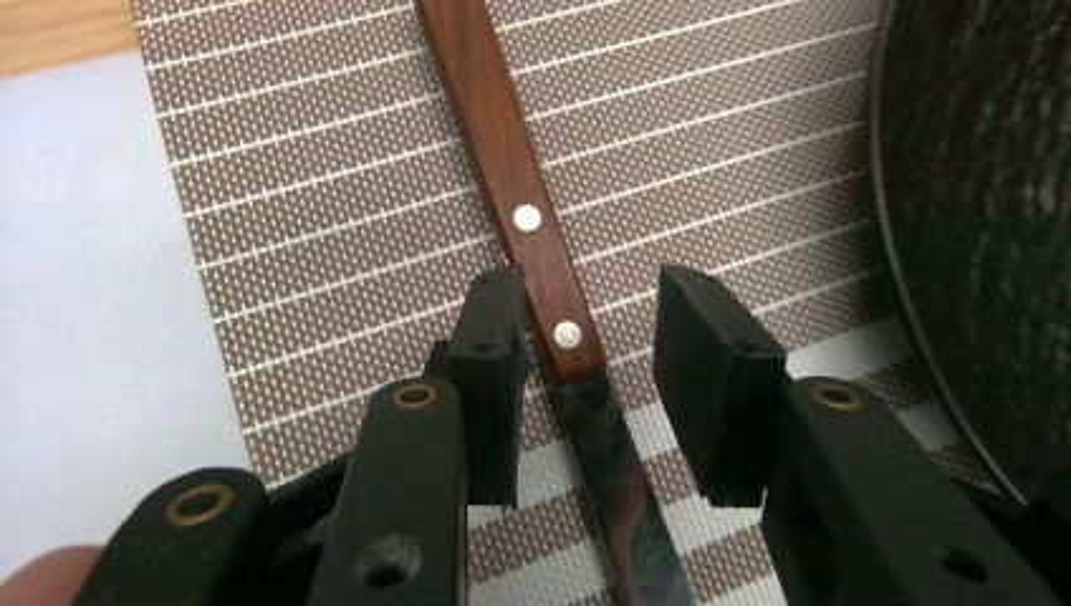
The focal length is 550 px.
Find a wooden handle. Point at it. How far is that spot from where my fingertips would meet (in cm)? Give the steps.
Where the fingertips would meet: pixel (584, 313), depth ≈ 11.2 cm
Wooden handle: pixel (514, 198), depth ≈ 12.3 cm
Ahead = object depth − fingertip depth = 12.3 − 11.2 = 1.1 cm
Right of the fingertips ≈ -1.5 cm
Down from the fingertips ≈ -2.6 cm
Total distance = √(ahead² + right² + down²) = √(1.1² + (-1.5)² + (-2.6)²) = 3.2 cm
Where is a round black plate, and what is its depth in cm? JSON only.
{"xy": [971, 82], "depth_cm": 13.2}
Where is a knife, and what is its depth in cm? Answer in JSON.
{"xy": [635, 536], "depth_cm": 10.8}
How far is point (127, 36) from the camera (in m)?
0.13
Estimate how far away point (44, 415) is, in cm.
11.7
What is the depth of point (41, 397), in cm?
11.7
